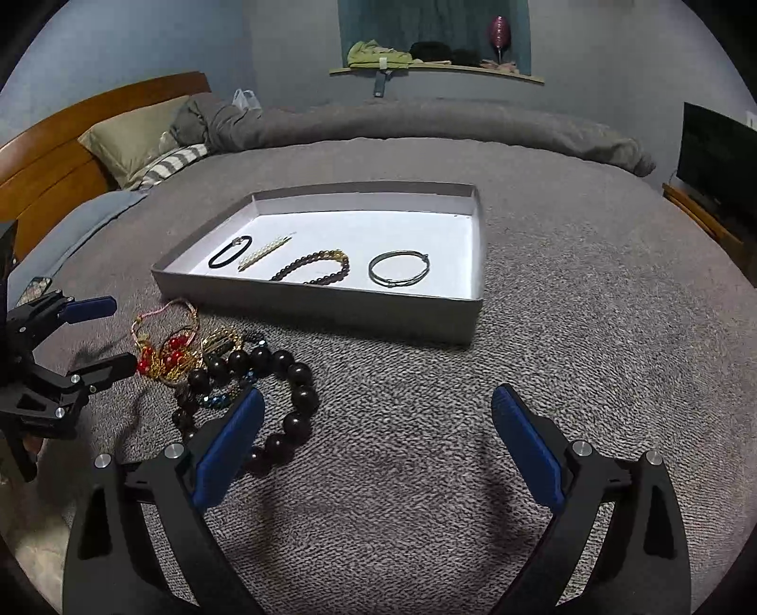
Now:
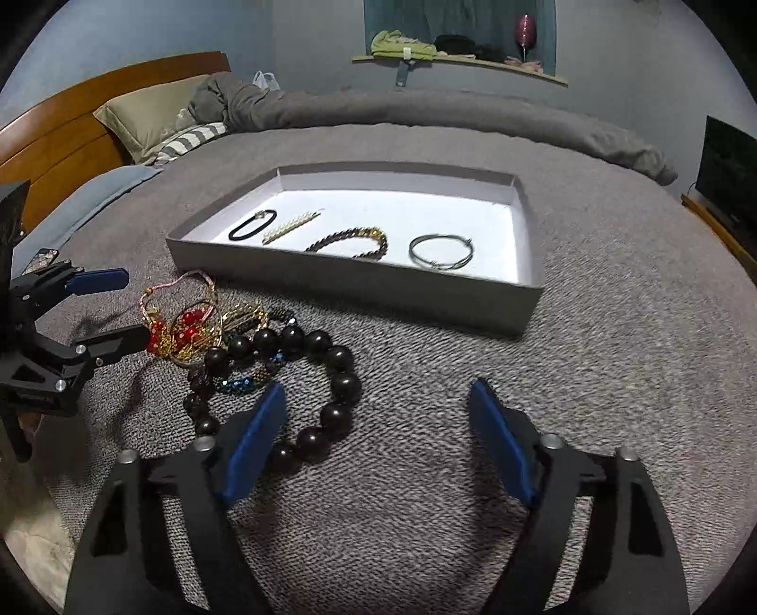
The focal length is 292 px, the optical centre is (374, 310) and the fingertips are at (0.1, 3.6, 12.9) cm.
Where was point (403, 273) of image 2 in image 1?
[355, 295]
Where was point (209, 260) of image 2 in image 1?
[191, 289]
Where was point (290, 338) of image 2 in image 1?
[259, 358]
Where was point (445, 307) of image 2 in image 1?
[395, 323]
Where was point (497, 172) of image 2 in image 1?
[458, 184]
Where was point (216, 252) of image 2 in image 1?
[196, 282]
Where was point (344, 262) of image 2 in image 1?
[305, 288]
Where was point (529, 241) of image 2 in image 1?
[480, 252]
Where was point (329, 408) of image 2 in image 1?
[290, 417]
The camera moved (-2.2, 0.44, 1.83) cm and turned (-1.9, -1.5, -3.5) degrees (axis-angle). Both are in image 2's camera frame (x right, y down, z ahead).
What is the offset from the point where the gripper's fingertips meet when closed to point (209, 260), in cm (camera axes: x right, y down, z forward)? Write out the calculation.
In image 1: (191, 289)
Lens distortion: too large to triangulate
Estimated depth ≈ 19.6 cm
Right of the camera ≈ -12.6 cm
Down from the camera ≈ -3.8 cm
From the fingertips = (right, down, depth) - fingertips = (-12.6, -3.8, 19.6) - (0.1, 3.6, 12.9) = (-12.7, -7.4, 6.7) cm
Between the fingers? no
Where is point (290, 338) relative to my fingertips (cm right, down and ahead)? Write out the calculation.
In image 1: (259, 358)
Lens distortion: too large to triangulate
Estimated depth ≈ 14.4 cm
Right of the camera ≈ -4.3 cm
Down from the camera ≈ 1.4 cm
From the fingertips = (right, down, depth) - fingertips = (-4.3, 1.4, 14.4) - (0.1, 3.6, 12.9) = (-4.4, -2.2, 1.5) cm
Between the fingers? no
